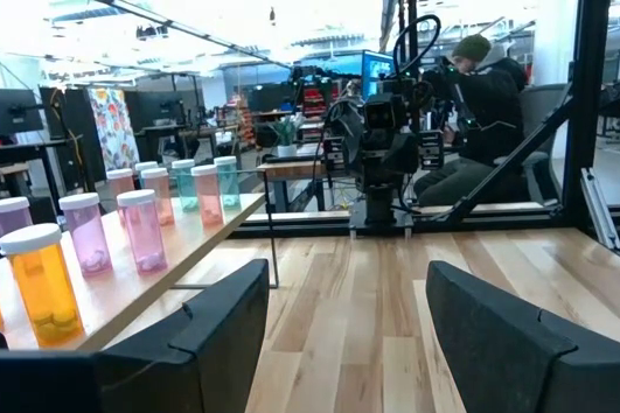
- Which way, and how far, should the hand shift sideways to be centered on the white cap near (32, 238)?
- 15.7 cm to the left
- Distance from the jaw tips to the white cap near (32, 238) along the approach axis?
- roughly 7.7 cm
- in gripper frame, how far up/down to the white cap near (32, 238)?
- 2.2 cm down
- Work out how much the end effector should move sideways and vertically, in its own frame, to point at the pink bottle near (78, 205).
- 18.6 cm to the left and 3.3 cm down
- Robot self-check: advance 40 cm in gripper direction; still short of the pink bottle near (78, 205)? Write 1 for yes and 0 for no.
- 0
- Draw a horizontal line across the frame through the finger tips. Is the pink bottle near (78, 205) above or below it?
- above
